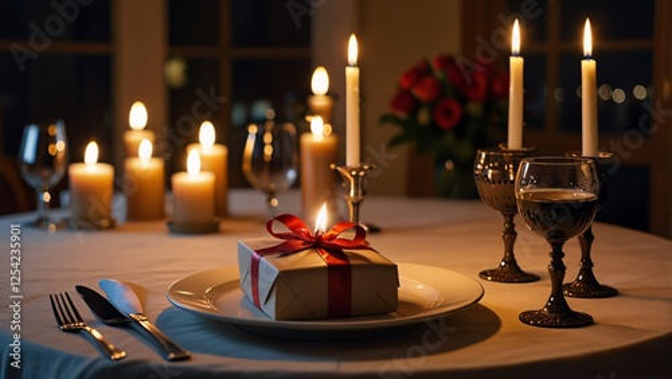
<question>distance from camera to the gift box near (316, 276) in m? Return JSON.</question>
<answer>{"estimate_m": 1.44}</answer>
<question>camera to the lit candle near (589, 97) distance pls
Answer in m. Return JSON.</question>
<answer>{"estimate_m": 1.65}</answer>
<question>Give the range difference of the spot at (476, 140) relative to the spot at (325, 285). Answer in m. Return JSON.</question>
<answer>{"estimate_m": 0.92}</answer>
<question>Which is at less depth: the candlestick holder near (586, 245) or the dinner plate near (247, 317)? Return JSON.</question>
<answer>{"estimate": "dinner plate"}</answer>
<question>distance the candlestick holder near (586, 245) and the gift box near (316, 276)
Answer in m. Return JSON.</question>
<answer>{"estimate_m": 0.35}</answer>
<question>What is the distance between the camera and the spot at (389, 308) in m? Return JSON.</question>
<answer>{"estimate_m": 1.48}</answer>
